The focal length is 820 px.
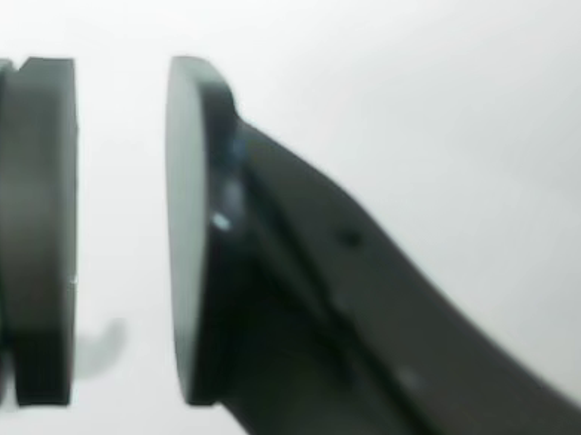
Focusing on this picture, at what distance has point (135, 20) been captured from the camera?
0.183 metres

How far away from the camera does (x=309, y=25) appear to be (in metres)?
0.212

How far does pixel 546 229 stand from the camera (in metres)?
0.303

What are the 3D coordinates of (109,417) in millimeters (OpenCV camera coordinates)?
(-51, 55, 223)

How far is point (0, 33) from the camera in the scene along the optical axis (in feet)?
0.545

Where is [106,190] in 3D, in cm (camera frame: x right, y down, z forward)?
(-4.6, -0.7, 19.6)

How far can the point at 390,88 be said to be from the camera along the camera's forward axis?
0.237 m

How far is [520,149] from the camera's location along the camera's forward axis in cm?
27.9

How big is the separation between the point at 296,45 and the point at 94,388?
0.106m

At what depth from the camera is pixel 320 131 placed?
0.228 meters

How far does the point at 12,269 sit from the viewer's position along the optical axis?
3.36 inches

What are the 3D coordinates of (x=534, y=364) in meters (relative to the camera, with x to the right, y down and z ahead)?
(0.089, 0.055, 0.331)

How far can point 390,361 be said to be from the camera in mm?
68
